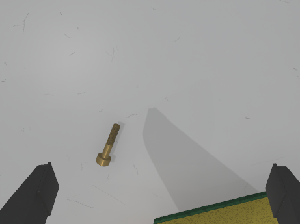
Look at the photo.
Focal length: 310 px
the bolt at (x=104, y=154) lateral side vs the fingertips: left
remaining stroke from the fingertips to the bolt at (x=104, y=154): 0.051 metres
